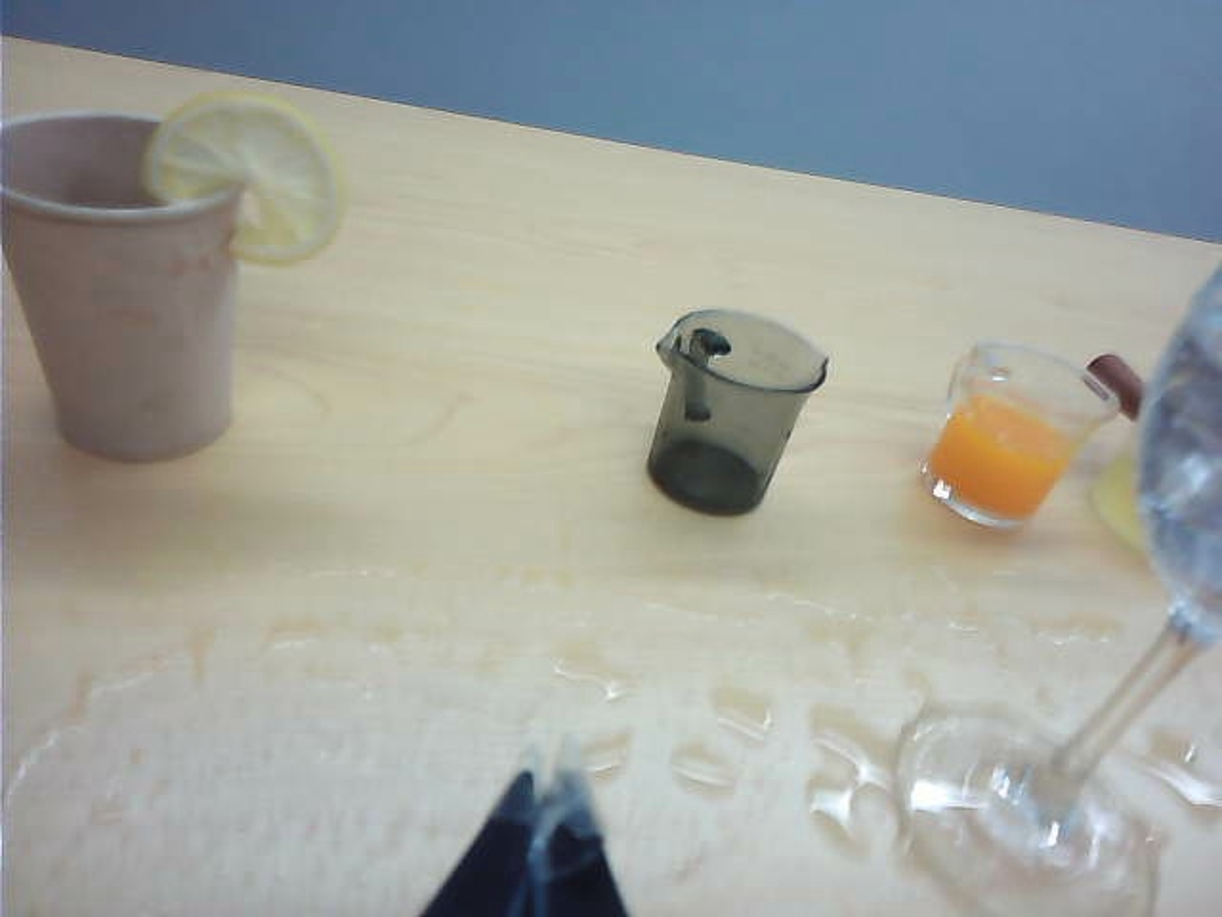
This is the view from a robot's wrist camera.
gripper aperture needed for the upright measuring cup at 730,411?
~5.0cm.

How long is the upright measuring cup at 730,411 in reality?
~8.1cm.

